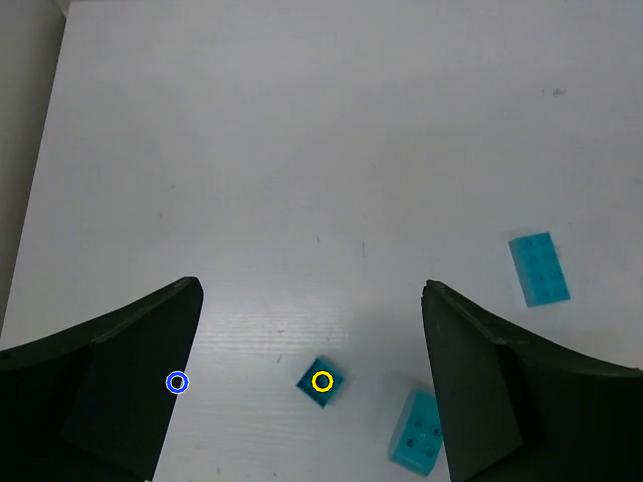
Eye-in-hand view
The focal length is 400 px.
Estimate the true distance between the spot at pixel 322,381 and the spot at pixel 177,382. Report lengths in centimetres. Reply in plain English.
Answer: My estimate is 23.6 centimeters.
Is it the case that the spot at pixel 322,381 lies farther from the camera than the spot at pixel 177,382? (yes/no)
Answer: Yes.
